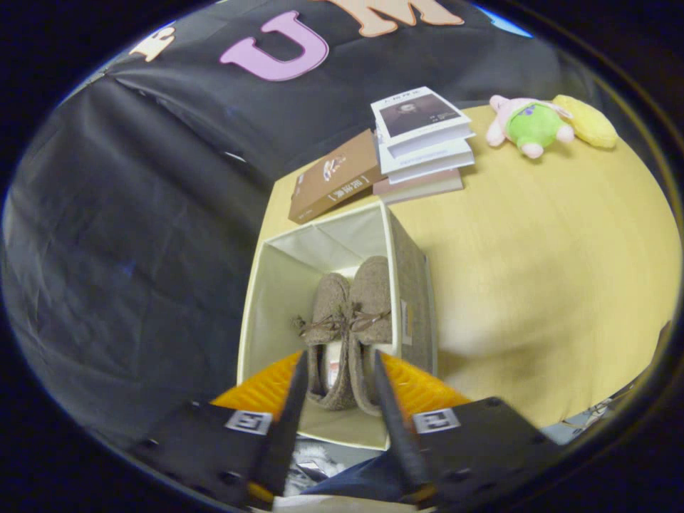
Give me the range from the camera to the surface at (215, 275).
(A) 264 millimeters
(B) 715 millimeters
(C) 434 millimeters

(B) 715 millimeters

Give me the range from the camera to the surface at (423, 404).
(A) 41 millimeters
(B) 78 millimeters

(B) 78 millimeters

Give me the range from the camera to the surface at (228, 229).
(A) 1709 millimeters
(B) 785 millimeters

(B) 785 millimeters

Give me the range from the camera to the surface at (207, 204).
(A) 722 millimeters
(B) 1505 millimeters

(A) 722 millimeters

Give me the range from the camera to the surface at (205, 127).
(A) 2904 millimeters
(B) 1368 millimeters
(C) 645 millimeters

(C) 645 millimeters

